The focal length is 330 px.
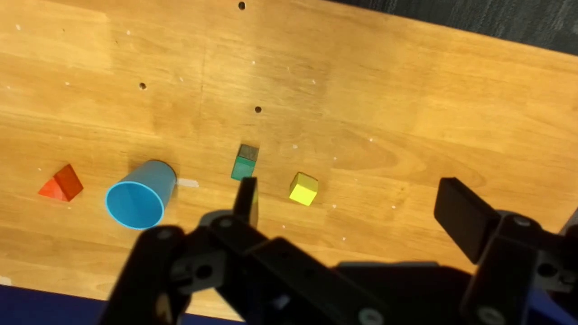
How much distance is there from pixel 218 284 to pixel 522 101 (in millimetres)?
488

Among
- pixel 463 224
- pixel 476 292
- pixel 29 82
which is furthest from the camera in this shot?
pixel 29 82

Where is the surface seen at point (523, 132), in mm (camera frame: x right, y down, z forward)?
(327, -43, 466)

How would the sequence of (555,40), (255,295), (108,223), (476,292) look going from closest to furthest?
(476,292) < (255,295) < (108,223) < (555,40)

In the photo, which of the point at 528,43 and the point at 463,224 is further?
the point at 528,43

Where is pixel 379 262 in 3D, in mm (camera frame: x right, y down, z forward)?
(157, 173, 583)

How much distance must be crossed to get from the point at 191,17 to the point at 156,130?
167 mm

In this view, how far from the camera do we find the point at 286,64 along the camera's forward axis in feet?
1.43

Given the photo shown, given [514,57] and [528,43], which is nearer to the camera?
[514,57]

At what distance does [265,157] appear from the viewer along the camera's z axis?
0.50 m

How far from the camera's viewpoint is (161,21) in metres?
0.42

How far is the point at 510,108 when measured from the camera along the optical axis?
450 millimetres

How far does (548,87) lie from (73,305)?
0.97 metres

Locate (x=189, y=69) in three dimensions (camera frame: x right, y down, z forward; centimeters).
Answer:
(-13.5, -12.6, 44.3)

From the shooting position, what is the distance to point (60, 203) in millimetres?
552

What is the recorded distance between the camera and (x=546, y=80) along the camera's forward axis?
17.01 inches

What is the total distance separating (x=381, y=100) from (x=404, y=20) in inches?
4.04

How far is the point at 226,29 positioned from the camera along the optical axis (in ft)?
1.37

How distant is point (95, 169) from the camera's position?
0.52m

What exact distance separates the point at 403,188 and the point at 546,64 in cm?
24.2

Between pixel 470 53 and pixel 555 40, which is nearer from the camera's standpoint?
pixel 470 53

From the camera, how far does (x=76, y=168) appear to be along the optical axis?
0.52 meters

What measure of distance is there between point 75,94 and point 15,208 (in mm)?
255
